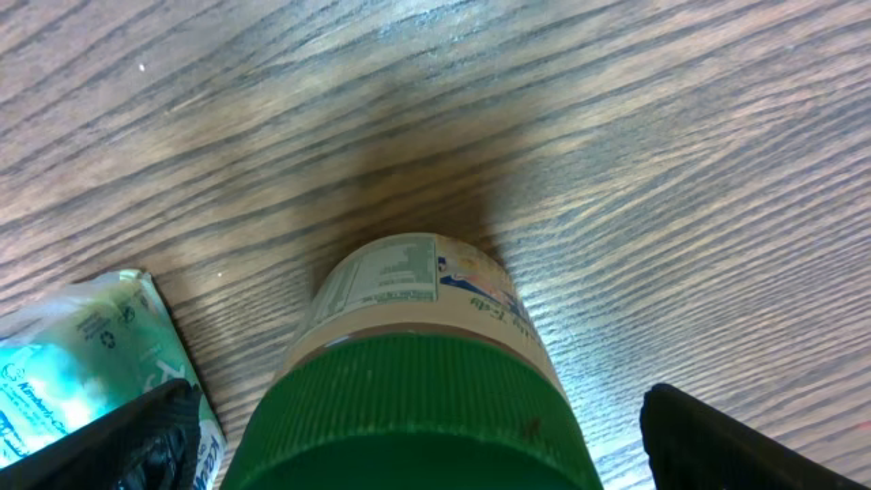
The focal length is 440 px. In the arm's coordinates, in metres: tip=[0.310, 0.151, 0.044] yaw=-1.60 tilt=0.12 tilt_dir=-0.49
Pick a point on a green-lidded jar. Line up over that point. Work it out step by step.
Green-lidded jar: at (415, 402)
Going straight down, the gripper lands at: (423, 301)
Gap right in the picture ≈ -0.003 m
Gap up in the picture ≈ 0.024 m (measured parallel to the ground, though from here the point appears below the landing spot)
Picture right, in the arm's axes = (cos(yaw), sin(yaw)) = (cos(-1.60), sin(-1.60)) = (-0.029, -1.000)
Picture up, in the arm's axes = (-sin(yaw), cos(yaw)) = (1.000, -0.029)
Move = gap right × picture right + gap up × picture up = -0.003 × (-0.029, -1.000) + 0.024 × (1.000, -0.029) = (0.024, 0.002) m
Goal = tip + move = (0.310, 0.151) + (0.024, 0.002) = (0.334, 0.153) m
Distance to move = √(0.024² + 0.002²) = 0.024 m
Lined up already (within 0.02 m)? 0.024 ≥ 0.02, so no
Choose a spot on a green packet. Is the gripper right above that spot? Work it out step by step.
Green packet: at (91, 349)
Going straight down, the gripper lands at: (423, 301)
Gap right in the picture ≈ -0.078 m
Gap up in the picture ≈ 0.008 m (measured parallel to the ground, though from here the point appears below the landing spot)
Picture right, in the arm's axes = (cos(yaw), sin(yaw)) = (cos(-1.60), sin(-1.60)) = (-0.029, -1.000)
Picture up, in the arm's axes = (-sin(yaw), cos(yaw)) = (1.000, -0.029)
Move = gap right × picture right + gap up × picture up = -0.078 × (-0.029, -1.000) + 0.008 × (1.000, -0.029) = (0.010, 0.078) m
Goal = tip + move = (0.310, 0.151) + (0.010, 0.078) = (0.320, 0.229) m
Distance to move = √(0.010² + 0.078²) = 0.079 m
Lined up (within 0.02 m)? 0.079 ≥ 0.02, so no
